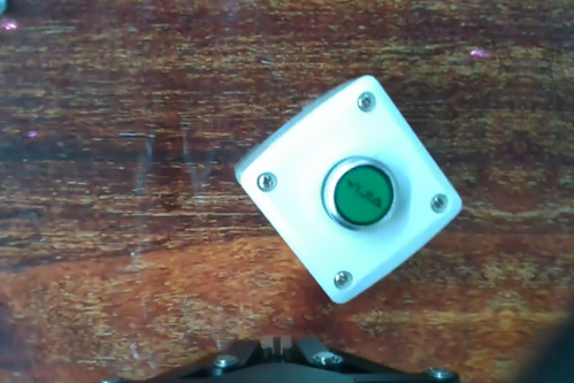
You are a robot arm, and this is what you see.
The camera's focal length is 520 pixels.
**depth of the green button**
Estimated at 20.1 cm.

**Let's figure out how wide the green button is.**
About 2.3 cm.

